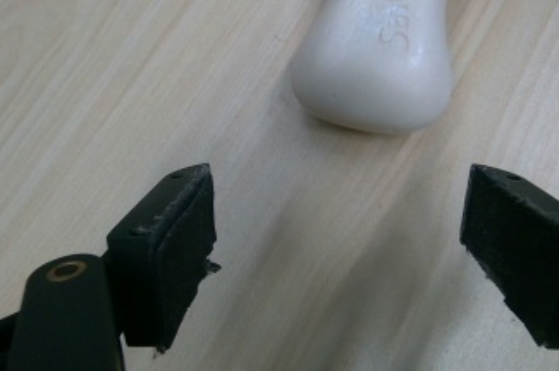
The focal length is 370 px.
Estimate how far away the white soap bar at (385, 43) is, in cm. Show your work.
Physical span ~ 4.2 cm
Opposite edges: (307, 37), (446, 48)
Span in pixels = sqrt((446 - 307)**2 + (48 - 37)**2) = 139 px
Distance = focal length * physical span / span in pixels = 370 * 4.2 / 139 = 11.2 cm
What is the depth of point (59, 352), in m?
0.048
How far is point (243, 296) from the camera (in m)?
0.128
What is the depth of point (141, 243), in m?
0.065
